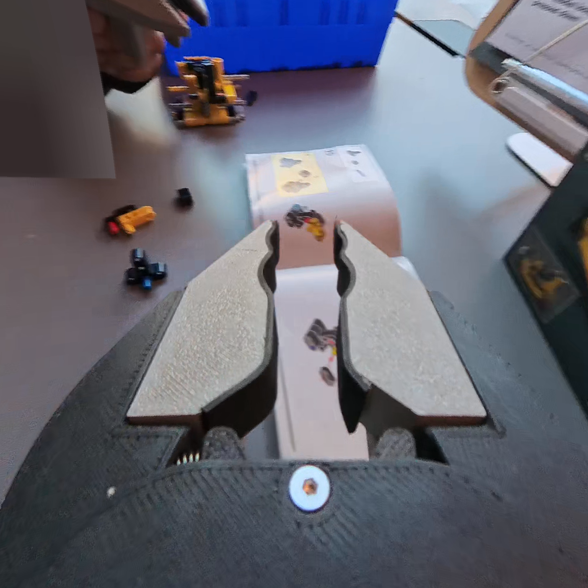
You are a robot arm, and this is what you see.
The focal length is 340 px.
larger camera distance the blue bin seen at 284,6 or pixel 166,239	blue bin seen at 284,6
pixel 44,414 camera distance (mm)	171
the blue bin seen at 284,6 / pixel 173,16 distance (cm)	22.6
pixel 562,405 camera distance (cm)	18.2
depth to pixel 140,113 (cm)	32.5
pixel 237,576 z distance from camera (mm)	46
